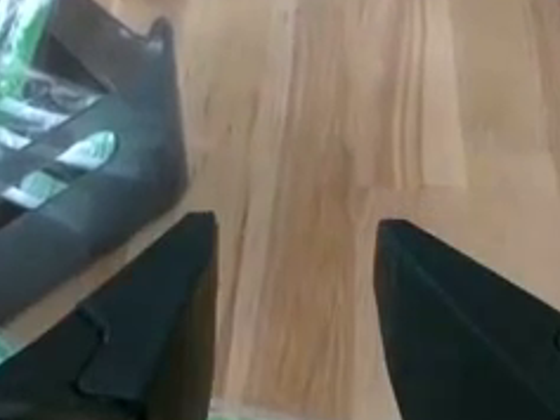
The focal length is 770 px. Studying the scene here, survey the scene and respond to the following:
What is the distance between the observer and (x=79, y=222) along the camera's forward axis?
0.29 m

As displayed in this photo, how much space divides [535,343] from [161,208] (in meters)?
0.26

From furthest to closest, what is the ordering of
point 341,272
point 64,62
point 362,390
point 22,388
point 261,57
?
point 261,57
point 64,62
point 341,272
point 362,390
point 22,388

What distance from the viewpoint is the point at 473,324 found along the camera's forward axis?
76mm

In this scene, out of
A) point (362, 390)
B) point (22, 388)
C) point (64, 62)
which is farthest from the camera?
point (64, 62)

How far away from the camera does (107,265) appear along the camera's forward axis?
308 millimetres

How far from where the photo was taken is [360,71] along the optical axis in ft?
1.17

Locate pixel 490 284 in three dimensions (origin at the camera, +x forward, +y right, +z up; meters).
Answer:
(0.085, 0.022, -0.008)

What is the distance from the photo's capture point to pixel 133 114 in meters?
0.27

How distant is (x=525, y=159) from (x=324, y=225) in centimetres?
8.7

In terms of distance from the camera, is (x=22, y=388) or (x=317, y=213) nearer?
(x=22, y=388)

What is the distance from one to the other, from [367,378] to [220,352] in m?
0.05

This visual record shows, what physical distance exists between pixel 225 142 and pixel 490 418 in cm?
27.4

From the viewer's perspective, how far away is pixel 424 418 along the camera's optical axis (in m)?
0.09

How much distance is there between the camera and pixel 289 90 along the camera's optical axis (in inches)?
13.96

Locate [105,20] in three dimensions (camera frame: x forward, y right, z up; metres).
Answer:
(0.315, -0.074, 0.081)

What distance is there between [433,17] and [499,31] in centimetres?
3.2

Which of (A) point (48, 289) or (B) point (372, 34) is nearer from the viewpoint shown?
(A) point (48, 289)

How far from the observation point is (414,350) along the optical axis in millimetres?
93

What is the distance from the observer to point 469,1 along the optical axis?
37.8 cm

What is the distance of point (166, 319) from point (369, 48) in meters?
0.31

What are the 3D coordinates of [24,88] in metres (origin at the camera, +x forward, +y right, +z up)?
(0.313, -0.108, 0.051)
